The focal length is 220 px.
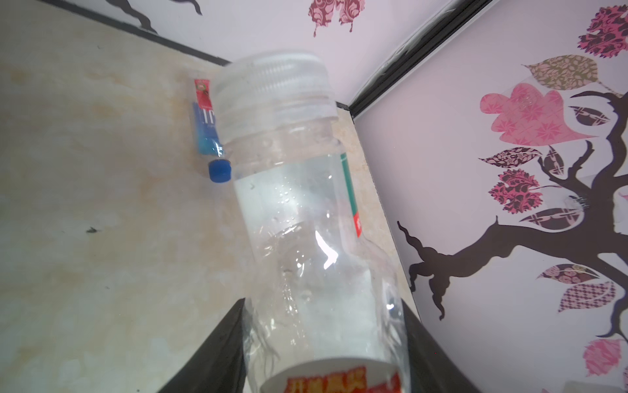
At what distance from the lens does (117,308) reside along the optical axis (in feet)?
0.744

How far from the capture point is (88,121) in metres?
0.269

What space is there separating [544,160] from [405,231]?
329 millimetres

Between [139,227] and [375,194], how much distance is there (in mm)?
514

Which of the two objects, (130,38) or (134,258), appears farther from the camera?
(130,38)

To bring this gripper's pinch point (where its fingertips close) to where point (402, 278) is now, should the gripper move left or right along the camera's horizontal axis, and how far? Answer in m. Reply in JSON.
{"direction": "right", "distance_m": 0.216}

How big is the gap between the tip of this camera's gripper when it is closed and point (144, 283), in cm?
25.2

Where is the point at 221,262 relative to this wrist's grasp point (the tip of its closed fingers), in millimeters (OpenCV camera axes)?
(-132, 47, 210)

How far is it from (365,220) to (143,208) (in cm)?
43.4

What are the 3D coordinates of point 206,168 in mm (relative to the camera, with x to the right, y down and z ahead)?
(-172, -27, 340)

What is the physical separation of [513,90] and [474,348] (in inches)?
21.76

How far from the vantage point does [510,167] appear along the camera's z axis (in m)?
0.466

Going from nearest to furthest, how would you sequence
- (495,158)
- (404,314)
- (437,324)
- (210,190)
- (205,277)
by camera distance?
(404,314)
(205,277)
(210,190)
(495,158)
(437,324)

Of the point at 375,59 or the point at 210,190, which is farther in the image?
the point at 375,59

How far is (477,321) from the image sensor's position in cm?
51.2

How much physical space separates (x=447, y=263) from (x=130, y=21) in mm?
799

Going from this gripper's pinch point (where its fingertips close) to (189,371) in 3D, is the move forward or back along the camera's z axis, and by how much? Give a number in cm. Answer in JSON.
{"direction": "back", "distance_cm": 3.5}

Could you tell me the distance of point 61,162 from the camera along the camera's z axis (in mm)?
240

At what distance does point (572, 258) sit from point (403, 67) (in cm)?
54.0

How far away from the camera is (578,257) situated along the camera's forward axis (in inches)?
15.66

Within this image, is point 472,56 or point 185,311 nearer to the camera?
point 185,311

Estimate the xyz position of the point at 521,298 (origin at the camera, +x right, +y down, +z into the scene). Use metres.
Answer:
(0.424, 0.217, 0.455)

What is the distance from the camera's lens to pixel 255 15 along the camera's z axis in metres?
0.427

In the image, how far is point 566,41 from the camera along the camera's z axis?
1.334 feet

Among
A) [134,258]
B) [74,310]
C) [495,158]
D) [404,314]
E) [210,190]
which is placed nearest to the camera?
[404,314]

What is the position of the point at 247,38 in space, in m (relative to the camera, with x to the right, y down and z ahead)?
(-0.146, -0.289, 0.457)

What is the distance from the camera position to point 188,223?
0.296 metres
